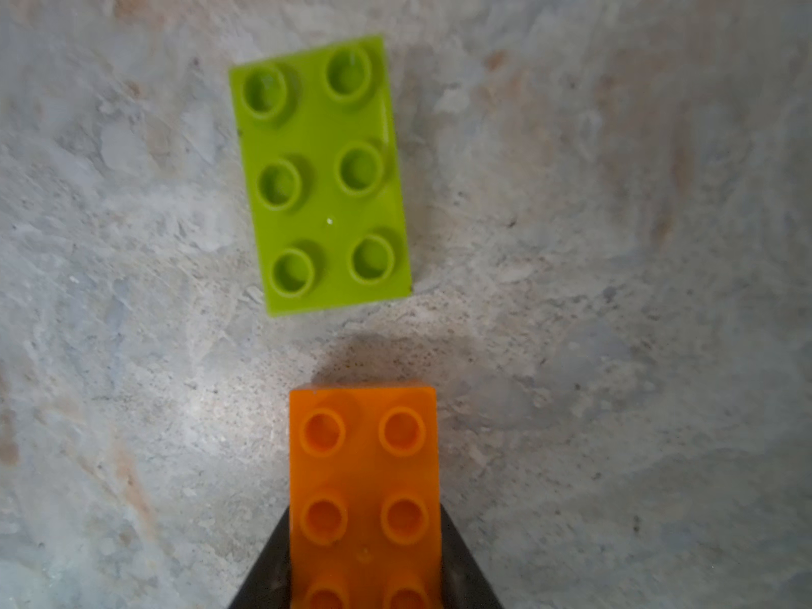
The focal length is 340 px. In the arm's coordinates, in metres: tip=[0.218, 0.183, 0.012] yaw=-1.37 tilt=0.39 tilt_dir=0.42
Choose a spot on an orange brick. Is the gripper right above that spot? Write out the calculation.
Orange brick: pixel (362, 453)
Where the gripper would land: (361, 517)
Error right in the image ≈ 0.001 m
Error up in the image ≈ 0.025 m
Image right, in the arm's axes = (cos(yaw), sin(yaw)) = (cos(-1.37), sin(-1.37)) = (0.199, -0.980)
Image up, in the arm's axes = (-sin(yaw), cos(yaw)) = (0.980, 0.199)
Move = error right × image right + error up × image up = 0.001 × (0.199, -0.980) + 0.025 × (0.980, 0.199) = (0.025, 0.004) m
Target = tip + move = (0.218, 0.183) + (0.025, 0.004) = (0.243, 0.187) m
Length of the move = √(0.025² + 0.004²) = 0.025 m
Lined up (within 0.02 m)? 0.025 ≥ 0.02, so no
